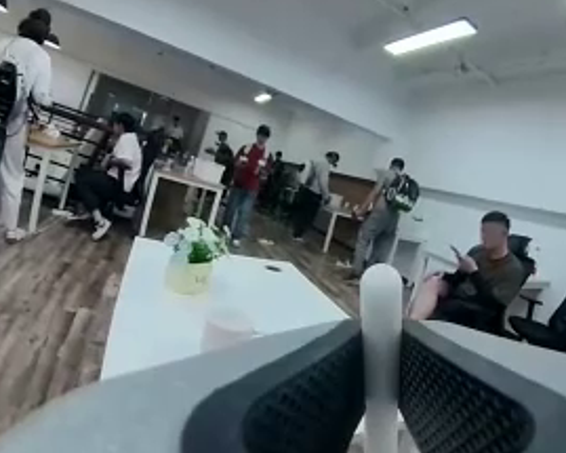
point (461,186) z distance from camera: 3.61 metres
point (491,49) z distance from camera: 2.86 metres
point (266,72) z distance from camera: 3.98 metres
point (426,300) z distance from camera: 1.90 metres
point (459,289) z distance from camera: 1.98 metres
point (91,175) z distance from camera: 3.06 metres
